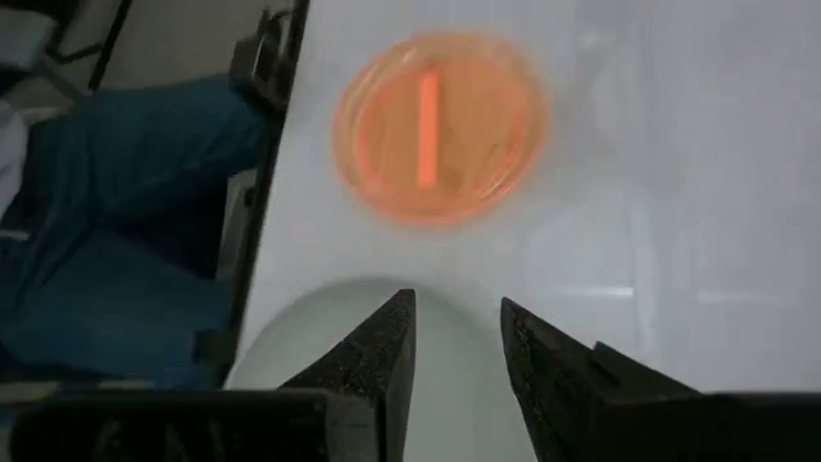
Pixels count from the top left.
Prompt: Estimate the true distance between the orange plate located at (443,122) and the person located at (116,218). Answer in metres.
Response: 0.397 meters

Prompt: I'm about to grab the orange plate located at (443,122). How wide is it, in metres?
Response: 0.155 meters

Prompt: Which is nearer to the camera, would you say: the orange plate located at (443,122) or the person located at (116,218)?
Response: the orange plate

